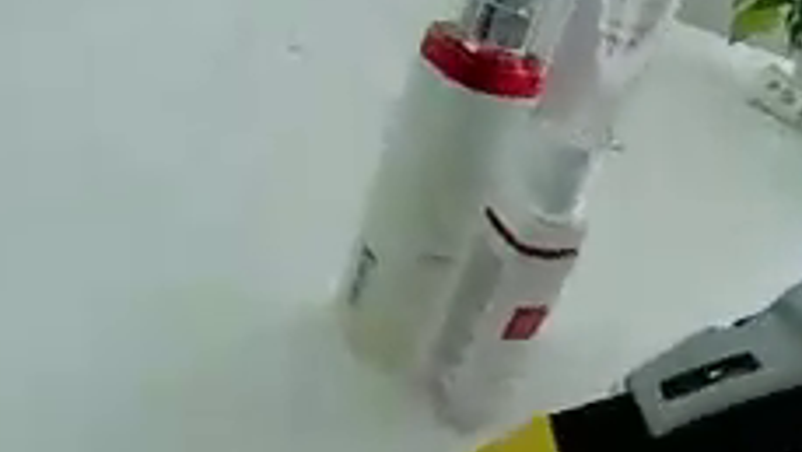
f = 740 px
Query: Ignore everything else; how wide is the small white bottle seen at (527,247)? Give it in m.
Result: around 0.033m
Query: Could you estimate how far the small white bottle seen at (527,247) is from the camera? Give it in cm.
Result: around 23.8cm
